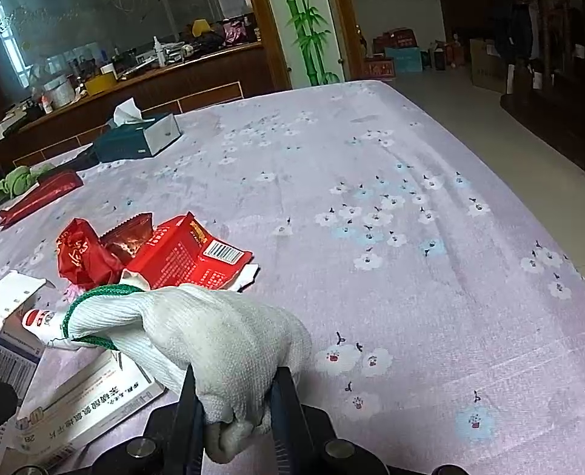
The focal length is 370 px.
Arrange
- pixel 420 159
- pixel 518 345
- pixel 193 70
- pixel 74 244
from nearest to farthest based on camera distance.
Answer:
pixel 518 345, pixel 74 244, pixel 420 159, pixel 193 70

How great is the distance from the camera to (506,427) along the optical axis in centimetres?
14.9

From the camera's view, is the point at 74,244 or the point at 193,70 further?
the point at 193,70

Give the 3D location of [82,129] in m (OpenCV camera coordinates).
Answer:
(-0.719, -0.402, 1.125)

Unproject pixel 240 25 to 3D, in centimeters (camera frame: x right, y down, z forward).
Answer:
(-13.8, -69.1, 106.0)

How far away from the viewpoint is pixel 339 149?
460 mm

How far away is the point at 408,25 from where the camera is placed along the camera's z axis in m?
3.933

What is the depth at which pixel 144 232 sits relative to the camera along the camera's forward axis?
0.283 meters

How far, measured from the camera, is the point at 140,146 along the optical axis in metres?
0.579

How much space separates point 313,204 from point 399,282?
0.135 m

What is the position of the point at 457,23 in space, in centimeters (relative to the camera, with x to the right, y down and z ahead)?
(216.2, -270.7, 379.0)

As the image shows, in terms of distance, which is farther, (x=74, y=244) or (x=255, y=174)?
(x=255, y=174)

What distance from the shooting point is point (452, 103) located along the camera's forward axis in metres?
2.839

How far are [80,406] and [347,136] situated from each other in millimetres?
445

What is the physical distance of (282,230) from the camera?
13.00 inches

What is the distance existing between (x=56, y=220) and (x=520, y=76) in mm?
3452

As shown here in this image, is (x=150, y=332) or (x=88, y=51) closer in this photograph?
(x=150, y=332)

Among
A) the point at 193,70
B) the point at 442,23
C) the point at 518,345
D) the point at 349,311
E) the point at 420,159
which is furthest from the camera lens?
the point at 442,23

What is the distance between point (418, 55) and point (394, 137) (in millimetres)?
4081

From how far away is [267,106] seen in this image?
70.0 centimetres

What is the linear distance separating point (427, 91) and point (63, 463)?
3.687 m

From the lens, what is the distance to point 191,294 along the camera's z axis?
139 mm

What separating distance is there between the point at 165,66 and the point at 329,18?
0.578 metres
